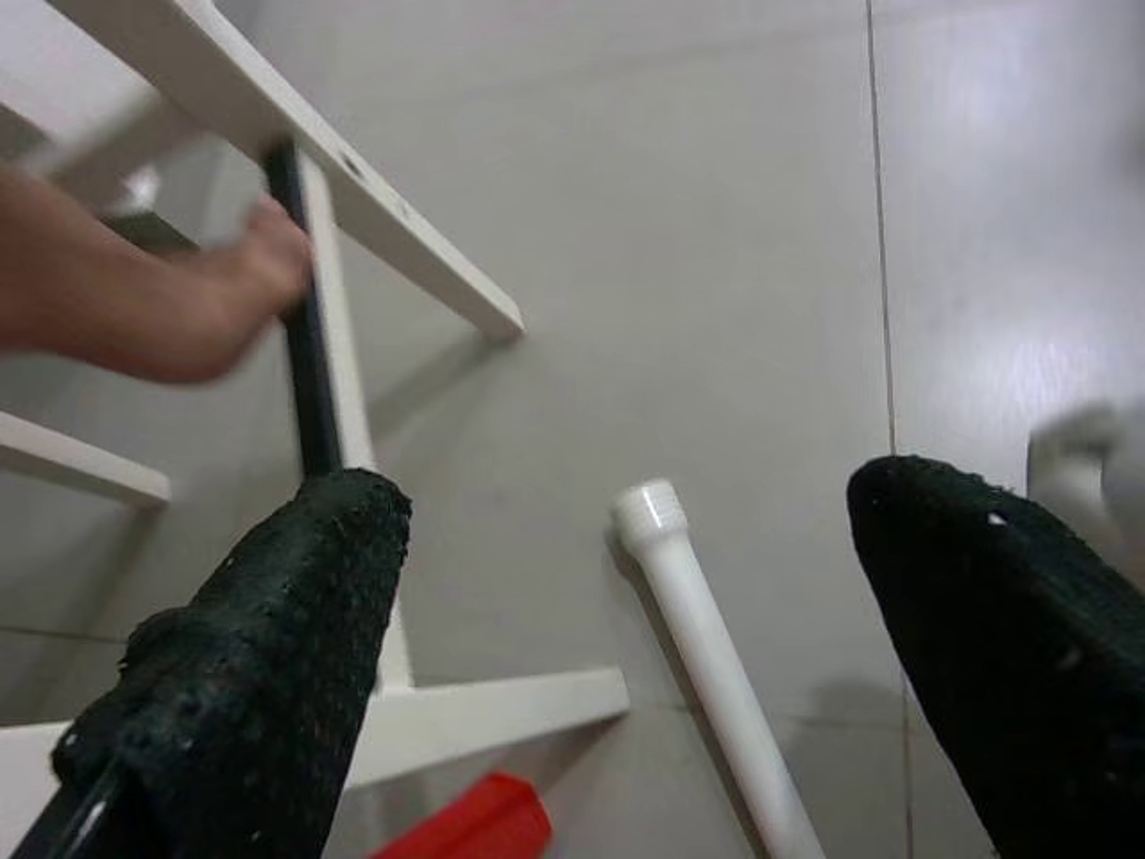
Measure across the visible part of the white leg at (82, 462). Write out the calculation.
Real span ≈ 3.9 cm
Endpoints: (75, 487), (88, 446)
Span in the image = √((88 - 75)² + (487 - 446)²) = 43 px
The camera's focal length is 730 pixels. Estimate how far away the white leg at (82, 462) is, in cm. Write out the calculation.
Depth = focal length · real span / span in the image = 730 · 3.9 / 43 = 66.2 cm
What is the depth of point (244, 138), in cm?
38.5
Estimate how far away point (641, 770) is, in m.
0.53
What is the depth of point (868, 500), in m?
0.10
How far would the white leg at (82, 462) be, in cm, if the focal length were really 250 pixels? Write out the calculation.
Depth = focal length · real span / span in the image = 250 · 3.9 / 43 = 22.7 cm
